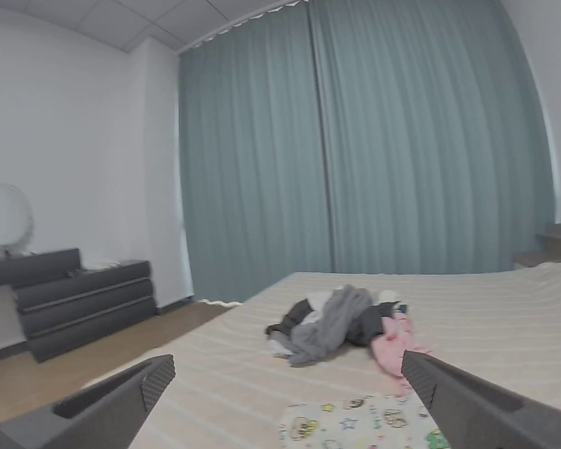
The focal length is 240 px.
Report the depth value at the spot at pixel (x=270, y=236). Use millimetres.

I'd say 2042 millimetres.

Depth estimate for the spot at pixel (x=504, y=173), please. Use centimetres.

That's 127 centimetres.

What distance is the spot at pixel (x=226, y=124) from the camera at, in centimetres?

Estimated at 218 centimetres.

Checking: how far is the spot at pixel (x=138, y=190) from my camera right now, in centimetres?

Looks like 210 centimetres.

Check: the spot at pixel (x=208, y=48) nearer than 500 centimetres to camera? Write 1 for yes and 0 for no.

1

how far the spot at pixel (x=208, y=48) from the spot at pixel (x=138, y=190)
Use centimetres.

About 173 centimetres, straight-line.

